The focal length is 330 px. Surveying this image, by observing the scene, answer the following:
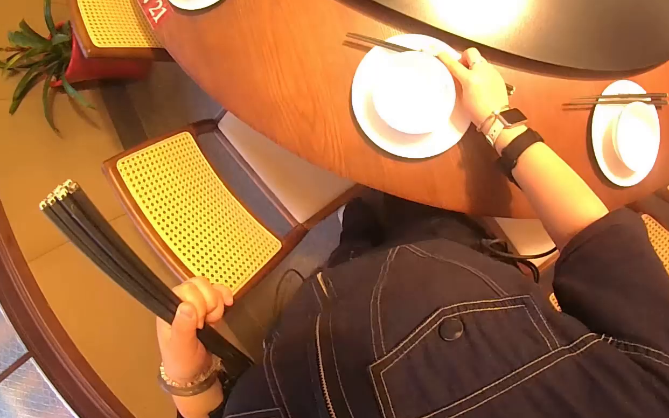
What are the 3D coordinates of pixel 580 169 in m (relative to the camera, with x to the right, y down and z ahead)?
(0.422, -0.063, 0.450)

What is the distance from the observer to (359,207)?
4.331 ft

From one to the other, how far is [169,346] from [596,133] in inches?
26.14

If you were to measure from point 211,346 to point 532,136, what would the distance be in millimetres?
435

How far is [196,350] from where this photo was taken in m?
0.26

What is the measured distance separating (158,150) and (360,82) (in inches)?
18.78

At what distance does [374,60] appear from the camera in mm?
446

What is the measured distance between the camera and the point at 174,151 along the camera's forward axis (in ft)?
2.29

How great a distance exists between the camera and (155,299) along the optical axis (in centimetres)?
22.5

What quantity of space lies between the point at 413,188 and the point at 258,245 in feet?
1.29

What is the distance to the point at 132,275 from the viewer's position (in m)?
0.20

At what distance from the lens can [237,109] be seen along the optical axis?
1.775 ft

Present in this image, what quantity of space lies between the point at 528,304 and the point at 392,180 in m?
0.37

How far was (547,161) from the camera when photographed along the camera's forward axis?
32.5 cm

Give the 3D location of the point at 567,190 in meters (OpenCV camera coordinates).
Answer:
(0.262, -0.018, 0.306)

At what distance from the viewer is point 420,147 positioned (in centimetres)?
49.8

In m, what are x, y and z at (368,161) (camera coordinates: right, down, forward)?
(0.054, -0.075, 0.525)
